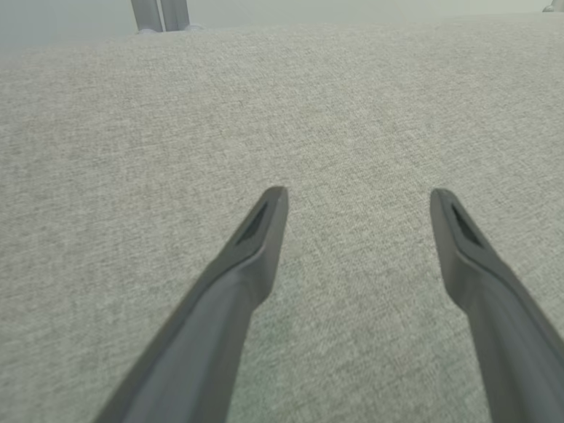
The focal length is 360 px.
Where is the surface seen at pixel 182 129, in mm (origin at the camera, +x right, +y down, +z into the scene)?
(-46, -39, 174)

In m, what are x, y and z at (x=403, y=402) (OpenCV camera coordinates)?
(0.034, 0.054, 0.099)

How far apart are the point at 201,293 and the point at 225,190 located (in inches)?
3.07

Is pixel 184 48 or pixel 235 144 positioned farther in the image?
pixel 184 48

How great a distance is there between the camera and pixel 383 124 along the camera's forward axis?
178 millimetres

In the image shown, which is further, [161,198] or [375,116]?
[375,116]

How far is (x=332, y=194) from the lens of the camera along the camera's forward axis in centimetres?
14.6

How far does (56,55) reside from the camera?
9.38 inches

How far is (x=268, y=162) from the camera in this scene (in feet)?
0.521

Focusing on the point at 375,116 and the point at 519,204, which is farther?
the point at 375,116

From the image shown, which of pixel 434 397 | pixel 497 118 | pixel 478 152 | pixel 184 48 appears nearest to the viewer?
pixel 434 397

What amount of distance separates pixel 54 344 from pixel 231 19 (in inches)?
23.24

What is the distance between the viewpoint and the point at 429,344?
10.8 cm

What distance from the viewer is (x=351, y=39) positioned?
26.5cm

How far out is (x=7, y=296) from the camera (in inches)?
4.77

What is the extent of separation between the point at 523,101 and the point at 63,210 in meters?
0.251

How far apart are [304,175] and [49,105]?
0.133 metres

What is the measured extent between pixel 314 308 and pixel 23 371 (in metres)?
0.080

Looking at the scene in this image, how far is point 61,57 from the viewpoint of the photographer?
236 millimetres

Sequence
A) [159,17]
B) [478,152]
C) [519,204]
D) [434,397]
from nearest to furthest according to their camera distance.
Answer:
[434,397] → [519,204] → [478,152] → [159,17]

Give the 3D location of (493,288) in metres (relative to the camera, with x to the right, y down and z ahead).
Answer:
(0.043, 0.016, 0.068)

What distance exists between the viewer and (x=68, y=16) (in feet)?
1.673

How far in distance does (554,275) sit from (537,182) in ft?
0.176
